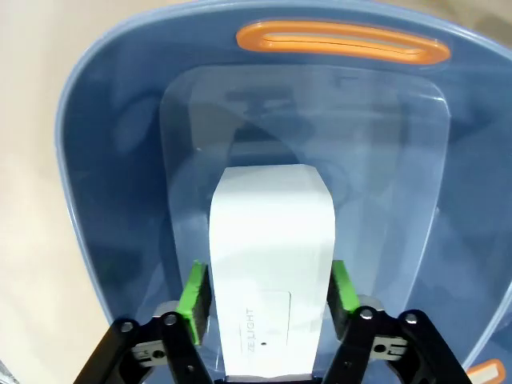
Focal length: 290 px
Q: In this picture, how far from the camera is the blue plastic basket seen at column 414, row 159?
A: Approx. 17.0 cm
